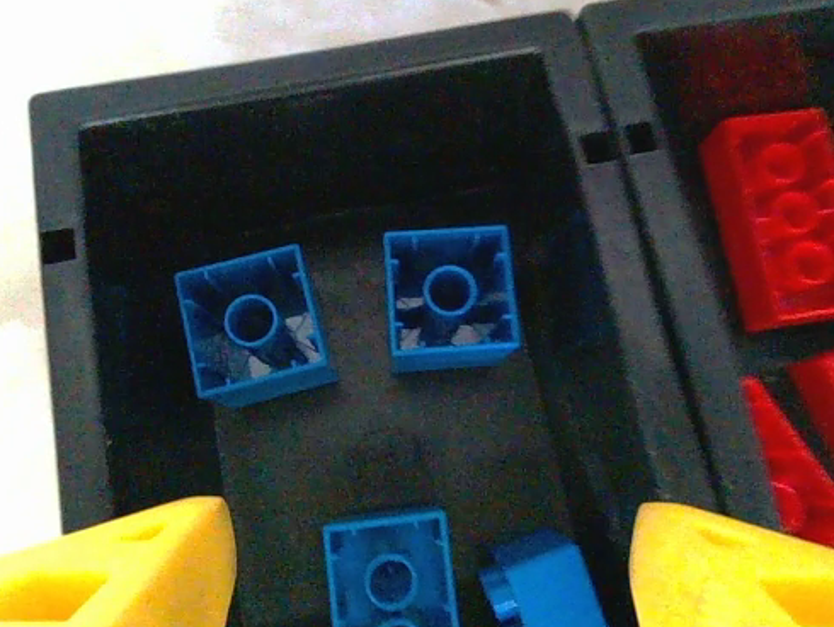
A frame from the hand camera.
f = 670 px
After a horizontal mirror of the image, is the red lego located at (800, 259) found to the right or left of the blue brick located at (388, 561)?
A: left
B: right
A
If you had to nudge the red lego located at (800, 259) into the gripper's reach, which direction, left or right, in the camera frame would you nudge it?
A: left
B: right
A
In top-left-origin pixel coordinates, would checking whether the y of the blue brick located at (388, 561) exceeds the y of the red lego located at (800, 259) return true?
A: yes
B: no
A
